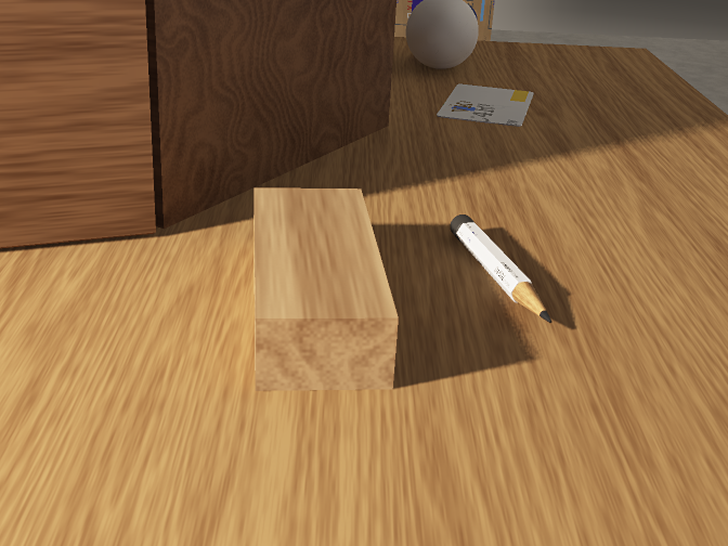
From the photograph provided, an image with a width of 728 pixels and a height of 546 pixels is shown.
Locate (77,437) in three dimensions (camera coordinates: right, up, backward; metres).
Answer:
(-0.085, -0.049, -0.282)

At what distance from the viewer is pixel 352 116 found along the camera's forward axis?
0.54 metres

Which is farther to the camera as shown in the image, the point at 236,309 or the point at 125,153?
the point at 125,153

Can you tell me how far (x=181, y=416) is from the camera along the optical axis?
0.966 feet

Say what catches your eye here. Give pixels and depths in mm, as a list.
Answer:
- card (486,105): 631 mm
- pencil (497,264): 387 mm
- block (320,294): 316 mm
- bulb (442,33): 685 mm

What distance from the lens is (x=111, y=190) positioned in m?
0.40

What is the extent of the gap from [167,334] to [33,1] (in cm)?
13.6

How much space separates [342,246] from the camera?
0.35m

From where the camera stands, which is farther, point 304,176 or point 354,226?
point 304,176

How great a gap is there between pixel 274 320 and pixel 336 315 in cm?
2.0

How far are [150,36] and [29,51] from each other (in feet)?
0.16

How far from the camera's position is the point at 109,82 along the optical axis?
37.8cm

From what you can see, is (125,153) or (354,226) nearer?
(354,226)

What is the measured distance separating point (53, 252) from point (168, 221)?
0.05 m

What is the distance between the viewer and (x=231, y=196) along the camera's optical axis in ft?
1.51

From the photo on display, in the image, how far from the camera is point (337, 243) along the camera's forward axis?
354 mm

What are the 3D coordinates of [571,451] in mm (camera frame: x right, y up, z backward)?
(63, -54, -289)

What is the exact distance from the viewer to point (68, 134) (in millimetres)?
381
